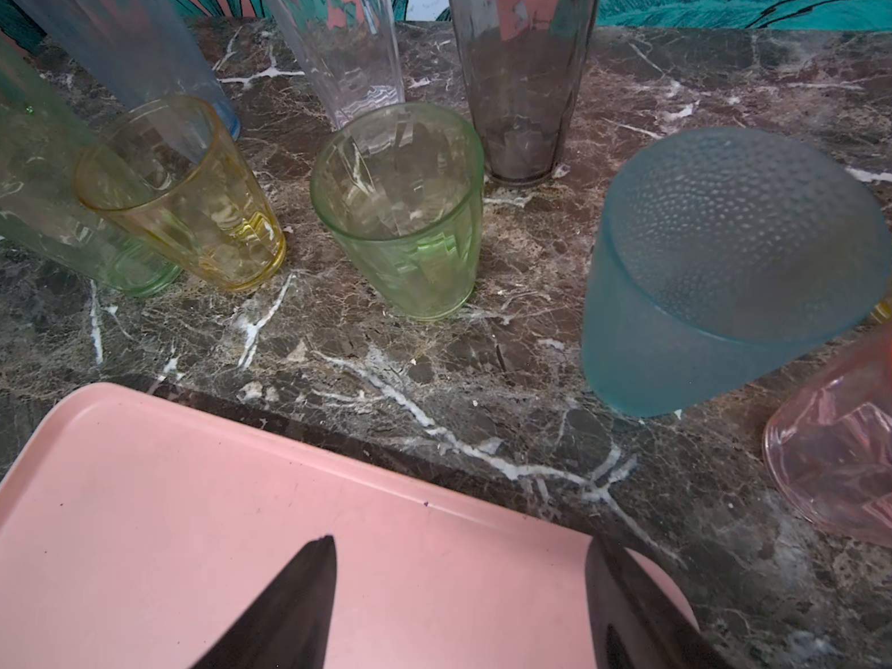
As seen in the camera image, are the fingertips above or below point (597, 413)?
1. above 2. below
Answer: 2
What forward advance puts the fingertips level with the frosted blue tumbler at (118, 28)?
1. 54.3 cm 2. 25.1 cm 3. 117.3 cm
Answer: 2
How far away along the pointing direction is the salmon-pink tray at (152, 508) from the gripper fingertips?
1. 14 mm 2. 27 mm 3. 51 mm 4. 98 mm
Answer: 4
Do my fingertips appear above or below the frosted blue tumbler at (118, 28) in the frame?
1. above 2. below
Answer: 2
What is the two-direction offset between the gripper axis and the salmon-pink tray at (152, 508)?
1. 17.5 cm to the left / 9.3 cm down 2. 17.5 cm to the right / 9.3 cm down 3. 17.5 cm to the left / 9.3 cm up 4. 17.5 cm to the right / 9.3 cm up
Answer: 1
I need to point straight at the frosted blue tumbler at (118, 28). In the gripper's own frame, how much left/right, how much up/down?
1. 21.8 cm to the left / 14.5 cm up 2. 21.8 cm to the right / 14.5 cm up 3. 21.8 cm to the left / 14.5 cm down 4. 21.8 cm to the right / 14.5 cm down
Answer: 1
